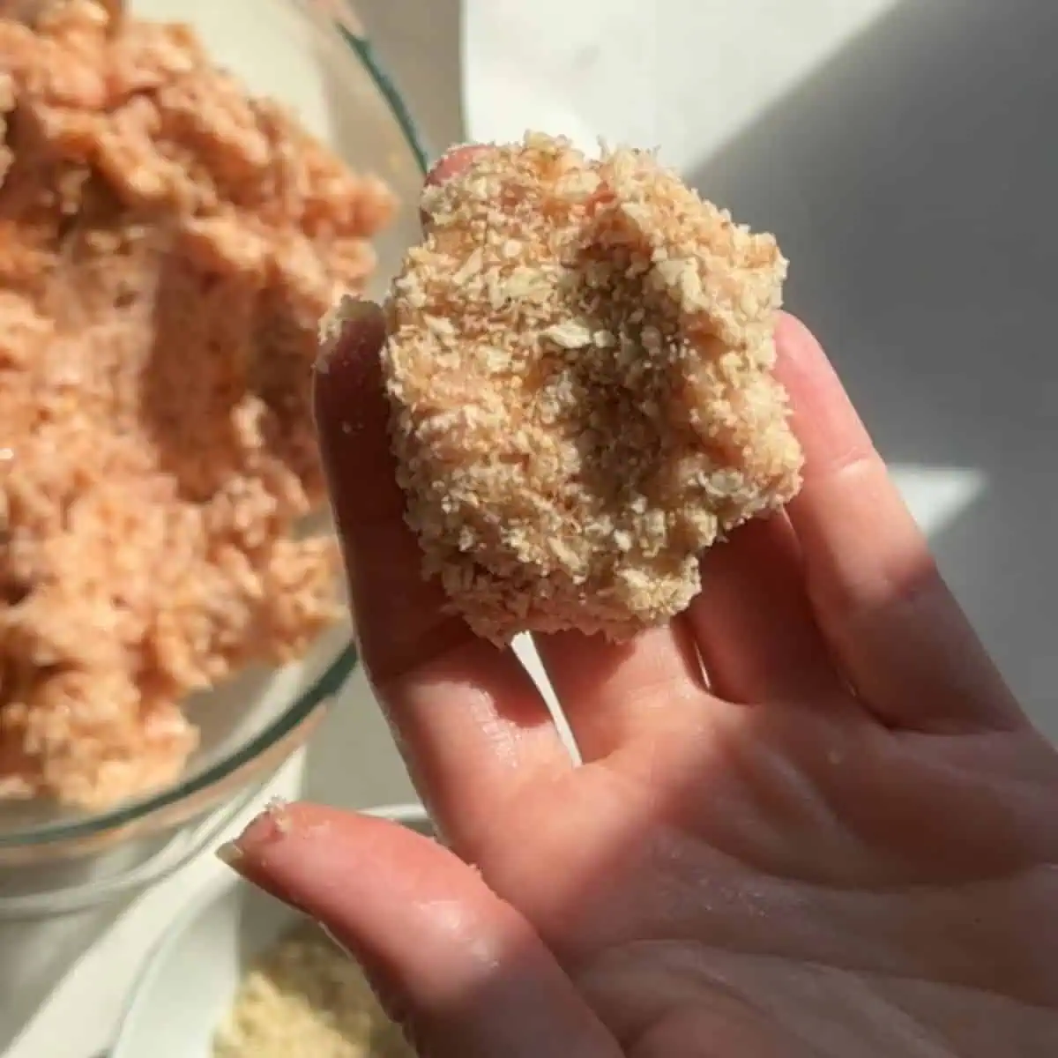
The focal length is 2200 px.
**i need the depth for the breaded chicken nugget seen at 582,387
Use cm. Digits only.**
27.9

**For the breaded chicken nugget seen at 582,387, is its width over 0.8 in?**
Yes

